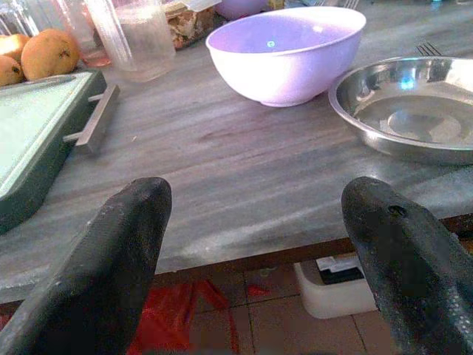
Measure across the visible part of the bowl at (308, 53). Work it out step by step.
Physical span ≈ 11.2 cm
Edges: (217, 70), (359, 45)
Span in pixels = √((359 - 217)² + (70 - 45)²) = 144 px
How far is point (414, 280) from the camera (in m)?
0.063
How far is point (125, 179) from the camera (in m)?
0.227
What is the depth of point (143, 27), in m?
0.361
